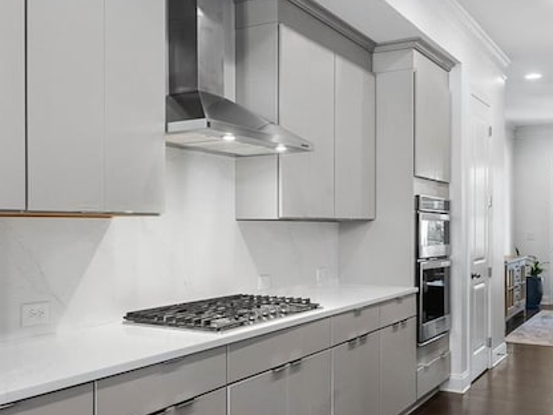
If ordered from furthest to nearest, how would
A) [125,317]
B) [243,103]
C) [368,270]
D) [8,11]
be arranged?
[368,270], [243,103], [125,317], [8,11]

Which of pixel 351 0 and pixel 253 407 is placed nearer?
pixel 253 407

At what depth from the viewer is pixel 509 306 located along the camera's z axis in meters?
8.53

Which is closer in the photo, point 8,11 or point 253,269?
point 8,11

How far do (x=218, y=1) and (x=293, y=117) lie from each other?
0.75 m

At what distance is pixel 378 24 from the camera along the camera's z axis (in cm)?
404

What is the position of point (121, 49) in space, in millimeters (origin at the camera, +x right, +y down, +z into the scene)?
(-573, -582, 2342)

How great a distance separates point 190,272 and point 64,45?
1.44 meters

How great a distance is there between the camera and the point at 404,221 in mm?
4406

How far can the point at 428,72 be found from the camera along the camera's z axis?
15.4 feet

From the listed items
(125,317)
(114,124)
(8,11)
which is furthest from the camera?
(125,317)

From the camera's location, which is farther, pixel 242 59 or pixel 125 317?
pixel 242 59

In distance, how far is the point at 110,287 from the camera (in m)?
2.71

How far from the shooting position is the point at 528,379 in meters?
5.41

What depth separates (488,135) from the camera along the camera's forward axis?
5.89 metres

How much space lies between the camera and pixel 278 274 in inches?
156

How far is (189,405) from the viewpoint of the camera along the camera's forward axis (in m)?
2.16

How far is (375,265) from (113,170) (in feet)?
8.67

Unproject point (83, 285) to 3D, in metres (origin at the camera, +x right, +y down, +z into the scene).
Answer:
(-0.79, 0.32, 2.57)

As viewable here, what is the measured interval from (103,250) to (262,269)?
132 centimetres

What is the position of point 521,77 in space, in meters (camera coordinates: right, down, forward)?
(2.74, -1.44, 7.20)

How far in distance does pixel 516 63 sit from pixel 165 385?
567cm

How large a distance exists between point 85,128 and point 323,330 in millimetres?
1538
